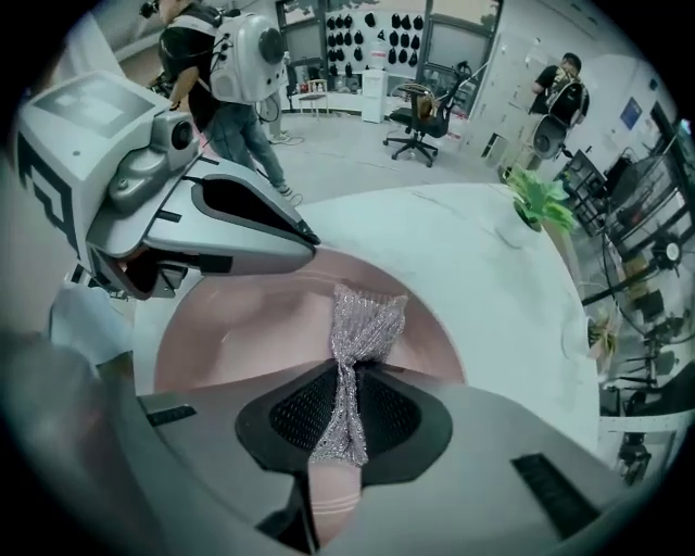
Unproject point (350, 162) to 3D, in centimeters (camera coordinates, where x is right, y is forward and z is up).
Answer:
(0.7, 150.2, 124.1)

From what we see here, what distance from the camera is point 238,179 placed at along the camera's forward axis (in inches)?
3.70

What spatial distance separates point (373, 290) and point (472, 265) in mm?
128

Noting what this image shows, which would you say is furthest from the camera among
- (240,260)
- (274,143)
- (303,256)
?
(274,143)

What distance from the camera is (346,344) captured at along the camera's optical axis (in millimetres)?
109

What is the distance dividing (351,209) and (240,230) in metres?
0.14

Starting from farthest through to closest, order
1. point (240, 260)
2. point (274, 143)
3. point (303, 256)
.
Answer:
point (274, 143) > point (303, 256) > point (240, 260)

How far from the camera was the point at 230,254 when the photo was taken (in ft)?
0.25

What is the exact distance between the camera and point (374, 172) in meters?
1.42

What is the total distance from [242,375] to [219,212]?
130mm

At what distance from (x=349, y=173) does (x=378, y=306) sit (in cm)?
167.3

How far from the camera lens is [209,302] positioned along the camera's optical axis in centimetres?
11.7

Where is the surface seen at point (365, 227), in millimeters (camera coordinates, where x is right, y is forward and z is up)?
(18, 176, 58)

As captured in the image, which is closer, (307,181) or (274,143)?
(307,181)

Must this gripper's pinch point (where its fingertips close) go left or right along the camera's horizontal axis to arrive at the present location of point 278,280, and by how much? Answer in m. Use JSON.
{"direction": "left", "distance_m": 0.056}

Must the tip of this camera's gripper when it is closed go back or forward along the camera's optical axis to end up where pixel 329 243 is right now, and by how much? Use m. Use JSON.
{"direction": "forward", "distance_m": 0.061}

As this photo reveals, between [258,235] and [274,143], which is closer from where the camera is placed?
[258,235]

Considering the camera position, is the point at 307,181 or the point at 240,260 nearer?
the point at 240,260

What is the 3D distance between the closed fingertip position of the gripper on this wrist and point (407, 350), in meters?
0.05

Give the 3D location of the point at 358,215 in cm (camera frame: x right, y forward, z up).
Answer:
(1.1, 18.3, 7.5)

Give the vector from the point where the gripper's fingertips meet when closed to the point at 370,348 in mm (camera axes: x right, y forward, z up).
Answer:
(22, 0, 6)

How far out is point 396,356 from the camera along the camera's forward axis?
0.387ft

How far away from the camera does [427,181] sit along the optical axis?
4.506 ft

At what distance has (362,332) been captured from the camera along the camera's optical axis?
4.37 inches

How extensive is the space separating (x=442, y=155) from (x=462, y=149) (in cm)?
57.1

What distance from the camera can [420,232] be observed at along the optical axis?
0.17 meters

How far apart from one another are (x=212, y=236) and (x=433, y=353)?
0.16 meters
